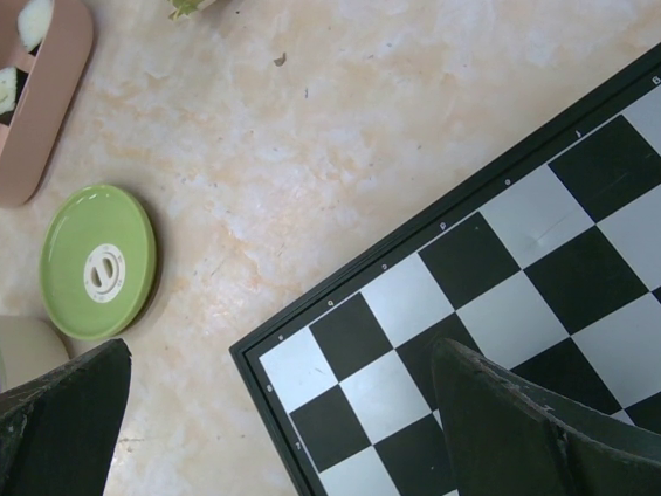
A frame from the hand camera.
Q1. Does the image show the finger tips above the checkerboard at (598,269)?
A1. no

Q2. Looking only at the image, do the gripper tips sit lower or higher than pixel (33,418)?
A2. higher

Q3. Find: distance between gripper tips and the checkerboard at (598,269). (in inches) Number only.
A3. 6.1

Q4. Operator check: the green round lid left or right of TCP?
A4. left

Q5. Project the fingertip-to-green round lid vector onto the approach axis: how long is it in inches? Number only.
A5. 7.1

